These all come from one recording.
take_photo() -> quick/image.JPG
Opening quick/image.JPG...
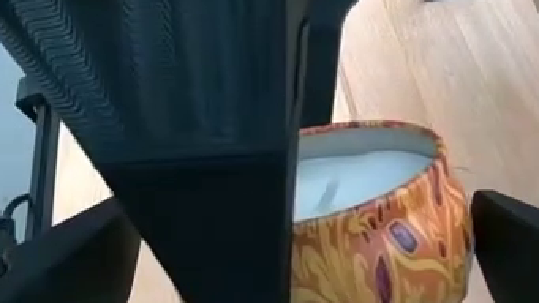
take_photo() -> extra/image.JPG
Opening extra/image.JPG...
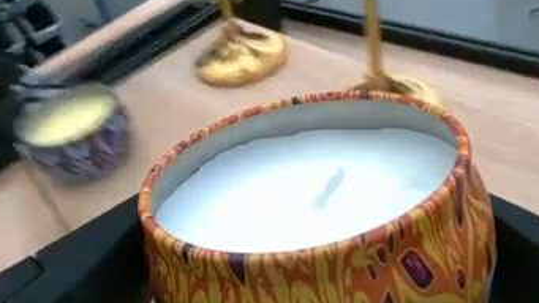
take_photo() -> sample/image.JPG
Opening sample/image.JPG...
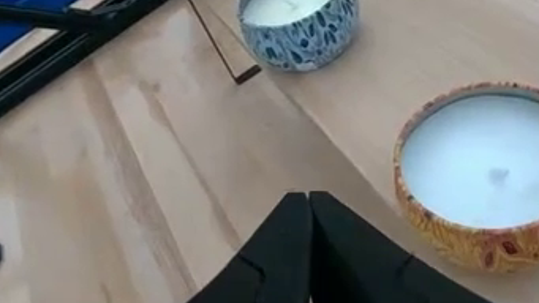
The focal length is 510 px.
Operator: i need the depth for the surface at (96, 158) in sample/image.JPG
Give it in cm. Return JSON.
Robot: {"result_cm": 53.8}
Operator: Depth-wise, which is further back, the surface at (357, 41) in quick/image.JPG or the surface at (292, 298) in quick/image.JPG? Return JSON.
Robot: {"result": "surface at (357, 41) in quick/image.JPG"}
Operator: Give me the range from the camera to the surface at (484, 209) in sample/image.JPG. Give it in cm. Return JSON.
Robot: {"result_cm": 15.5}
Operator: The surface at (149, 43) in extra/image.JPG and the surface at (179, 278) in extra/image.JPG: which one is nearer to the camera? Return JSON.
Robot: {"result": "surface at (179, 278) in extra/image.JPG"}
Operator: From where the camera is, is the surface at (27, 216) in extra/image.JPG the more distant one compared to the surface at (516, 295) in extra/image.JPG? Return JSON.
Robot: {"result": true}
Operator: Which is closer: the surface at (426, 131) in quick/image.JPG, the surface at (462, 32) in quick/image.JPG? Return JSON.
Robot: {"result": "surface at (426, 131) in quick/image.JPG"}
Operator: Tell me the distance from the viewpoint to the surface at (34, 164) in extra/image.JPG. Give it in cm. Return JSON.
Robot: {"result_cm": 29.7}
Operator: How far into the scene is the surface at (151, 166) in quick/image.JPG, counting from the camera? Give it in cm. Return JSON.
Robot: {"result_cm": 7.2}
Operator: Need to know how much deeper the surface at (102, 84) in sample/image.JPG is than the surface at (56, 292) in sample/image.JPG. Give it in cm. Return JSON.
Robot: {"result_cm": 17.3}
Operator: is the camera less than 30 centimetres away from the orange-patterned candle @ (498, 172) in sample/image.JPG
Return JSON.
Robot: {"result": true}
